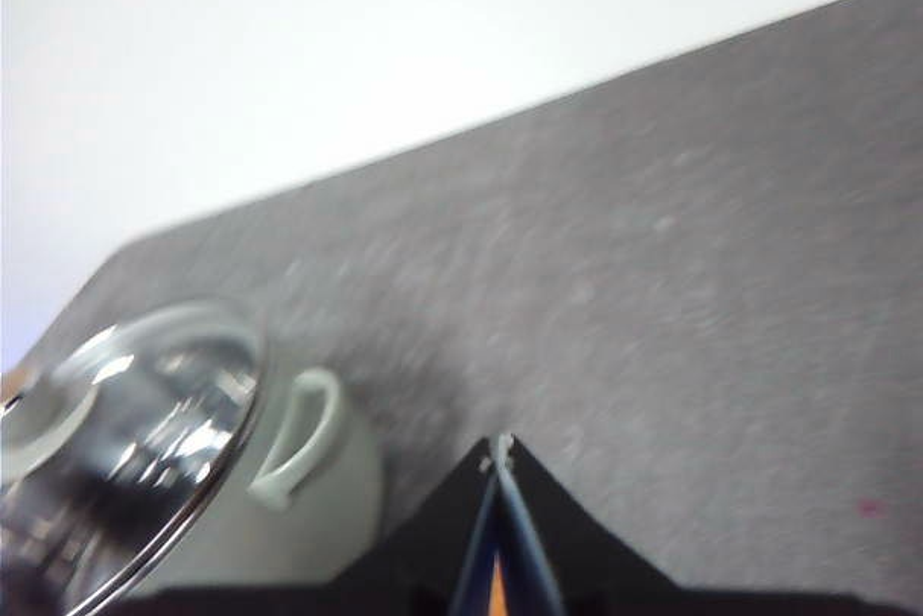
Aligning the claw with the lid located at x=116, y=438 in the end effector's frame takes 24.6 cm left and 15.9 cm down.
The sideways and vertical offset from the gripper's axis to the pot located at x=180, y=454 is 21.1 cm left and 17.5 cm down.
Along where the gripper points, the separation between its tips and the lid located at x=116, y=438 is 27.2 cm.
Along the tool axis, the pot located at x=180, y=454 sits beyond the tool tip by 28.0 cm.
